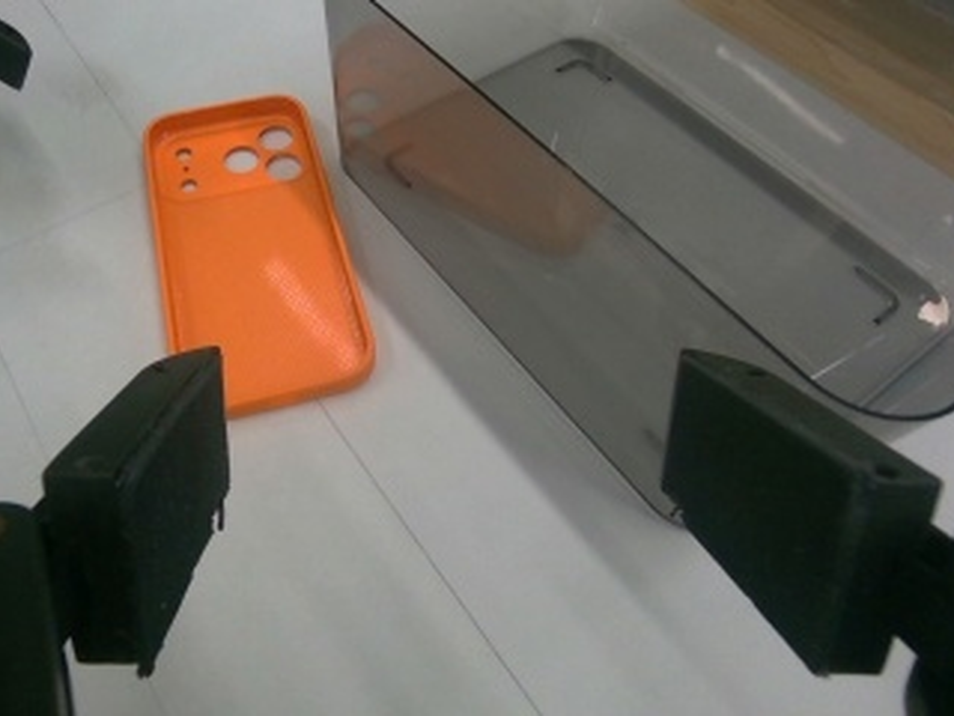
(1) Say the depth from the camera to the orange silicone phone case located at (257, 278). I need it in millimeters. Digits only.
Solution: 268
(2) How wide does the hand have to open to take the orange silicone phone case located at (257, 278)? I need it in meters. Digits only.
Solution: 0.077
